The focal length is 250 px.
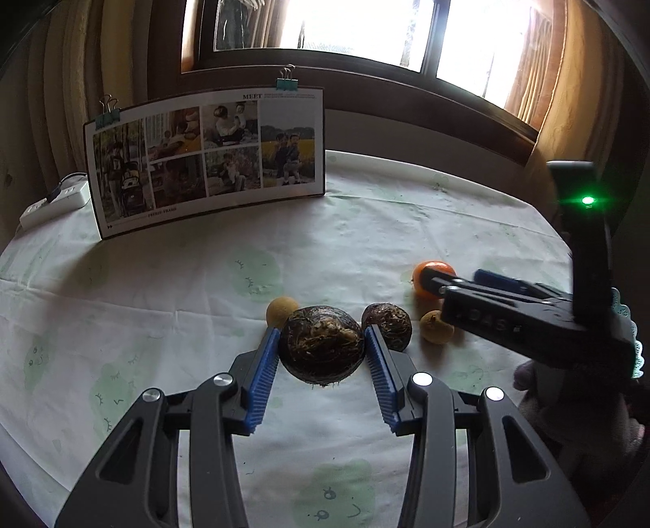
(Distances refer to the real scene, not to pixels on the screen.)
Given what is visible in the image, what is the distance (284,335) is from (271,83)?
642 millimetres

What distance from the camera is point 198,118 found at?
0.679 ft

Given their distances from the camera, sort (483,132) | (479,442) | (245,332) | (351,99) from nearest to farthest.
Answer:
1. (479,442)
2. (245,332)
3. (351,99)
4. (483,132)

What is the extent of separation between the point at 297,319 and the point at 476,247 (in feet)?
0.926

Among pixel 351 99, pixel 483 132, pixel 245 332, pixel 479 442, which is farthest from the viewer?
pixel 483 132

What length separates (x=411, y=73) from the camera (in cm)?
56.2

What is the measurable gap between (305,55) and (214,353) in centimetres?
76.2

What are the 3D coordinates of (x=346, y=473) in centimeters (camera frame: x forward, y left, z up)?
(10.9, -1.4, -12.0)

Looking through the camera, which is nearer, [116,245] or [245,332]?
[245,332]

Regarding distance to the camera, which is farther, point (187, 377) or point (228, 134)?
point (228, 134)

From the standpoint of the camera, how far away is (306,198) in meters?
0.305

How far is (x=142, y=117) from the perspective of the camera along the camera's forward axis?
0.176m

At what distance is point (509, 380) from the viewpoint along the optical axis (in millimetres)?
157

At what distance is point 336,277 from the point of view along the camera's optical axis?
0.220 meters

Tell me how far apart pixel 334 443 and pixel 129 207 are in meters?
0.296

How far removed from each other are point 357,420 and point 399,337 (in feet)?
0.207

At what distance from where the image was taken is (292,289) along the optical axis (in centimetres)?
20.4

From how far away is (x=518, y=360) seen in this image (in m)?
0.171

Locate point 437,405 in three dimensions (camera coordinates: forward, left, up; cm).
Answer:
(6.0, -3.4, -4.0)

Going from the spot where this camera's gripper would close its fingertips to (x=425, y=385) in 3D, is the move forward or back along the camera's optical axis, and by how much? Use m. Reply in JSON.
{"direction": "back", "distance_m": 0.061}

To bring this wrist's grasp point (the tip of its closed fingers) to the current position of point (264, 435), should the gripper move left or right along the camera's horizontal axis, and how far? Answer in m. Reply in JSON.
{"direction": "left", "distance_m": 0.034}

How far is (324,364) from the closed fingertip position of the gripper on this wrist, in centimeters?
2.8

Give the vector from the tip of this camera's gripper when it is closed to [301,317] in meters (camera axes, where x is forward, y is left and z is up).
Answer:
(-0.013, 0.010, 0.012)

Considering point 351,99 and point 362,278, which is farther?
point 351,99

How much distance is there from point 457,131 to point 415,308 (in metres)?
0.693

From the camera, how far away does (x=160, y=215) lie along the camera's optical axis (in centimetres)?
23.6

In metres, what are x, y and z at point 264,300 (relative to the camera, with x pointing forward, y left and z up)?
(0.192, 0.045, -0.025)
